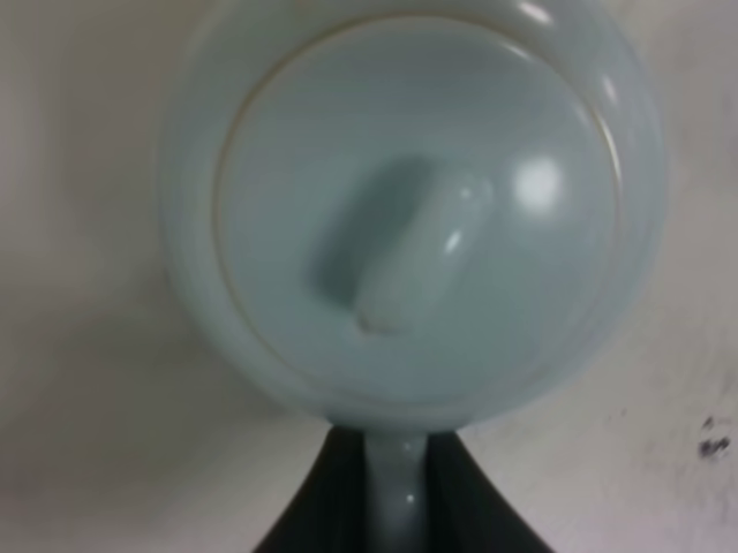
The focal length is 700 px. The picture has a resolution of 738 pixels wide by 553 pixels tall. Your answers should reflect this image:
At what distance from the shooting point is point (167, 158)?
0.161 m

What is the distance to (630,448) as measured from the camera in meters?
0.184

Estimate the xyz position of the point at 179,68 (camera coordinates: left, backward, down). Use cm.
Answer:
(4.4, -16.5, -4.8)

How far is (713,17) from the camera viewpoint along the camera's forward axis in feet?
0.639

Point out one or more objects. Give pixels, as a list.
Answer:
- handle (398, 490)

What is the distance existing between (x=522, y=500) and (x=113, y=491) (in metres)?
0.099

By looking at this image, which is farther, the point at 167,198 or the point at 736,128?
the point at 736,128

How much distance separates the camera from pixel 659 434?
0.185 meters

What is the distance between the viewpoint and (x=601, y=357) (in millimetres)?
184

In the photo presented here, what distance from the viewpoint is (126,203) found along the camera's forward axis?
165 millimetres

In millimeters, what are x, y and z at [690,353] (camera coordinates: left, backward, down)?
(-86, -188, 21)

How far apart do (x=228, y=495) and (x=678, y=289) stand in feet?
0.417

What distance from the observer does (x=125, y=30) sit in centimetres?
16.6

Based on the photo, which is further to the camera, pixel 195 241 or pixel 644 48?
pixel 644 48

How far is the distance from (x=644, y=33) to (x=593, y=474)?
118mm

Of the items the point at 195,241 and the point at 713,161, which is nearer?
the point at 195,241

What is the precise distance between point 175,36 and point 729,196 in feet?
0.492

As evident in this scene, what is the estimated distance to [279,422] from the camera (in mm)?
168
